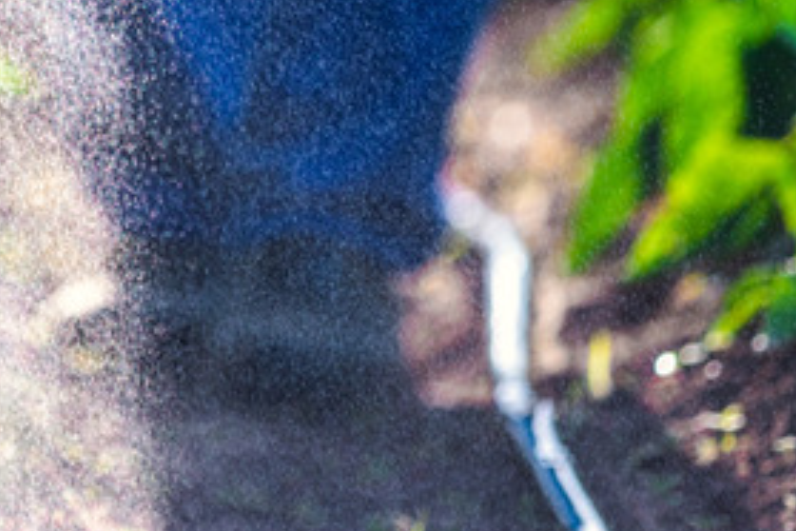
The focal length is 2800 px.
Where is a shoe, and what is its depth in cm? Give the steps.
Location: (306, 326)
Opposite edges: (212, 326), (395, 329)
Size in the image = √((395 − 212)² + (329 − 326)²) = 183 px
Physical size ≈ 11.4 cm
Depth = focal length × physical size / size in the image = 2800 × 11.4 / 183 = 174.4 cm
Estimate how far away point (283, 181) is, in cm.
182.5
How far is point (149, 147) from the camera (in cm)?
184.4
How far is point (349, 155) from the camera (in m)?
1.846
